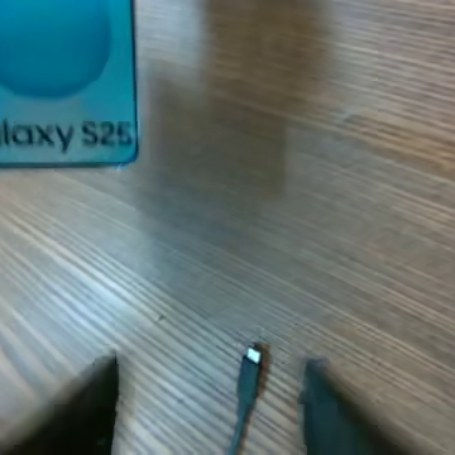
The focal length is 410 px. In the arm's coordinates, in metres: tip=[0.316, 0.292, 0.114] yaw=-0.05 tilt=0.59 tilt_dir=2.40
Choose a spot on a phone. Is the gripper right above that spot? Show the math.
Phone: pixel (34, 57)
Going straight down, the gripper lands at: (328, 282)
Gap right in the image ≈ -0.084 m
Gap up in the image ≈ 0.092 m
Image right, in the arm's axes = (cos(yaw), sin(yaw)) = (cos(-0.05), sin(-0.05)) = (0.999, -0.050)
Image up, in the arm's axes = (-sin(yaw), cos(yaw)) = (0.050, 0.999)
Move = gap right × image right + gap up × image up = -0.084 × (0.999, -0.050) + 0.092 × (0.050, 0.999) = (-0.079, 0.096) m
Target = tip + move = (0.316, 0.292) + (-0.079, 0.096) = (0.237, 0.388) m
Length of the move = √((-0.079)² + 0.096²) = 0.124 m
Lined up (within 0.02 m)? 0.124 ≥ 0.02, so no
